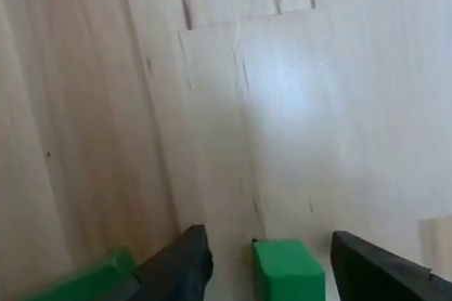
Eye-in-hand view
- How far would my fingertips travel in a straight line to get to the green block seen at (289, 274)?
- 0.023 metres
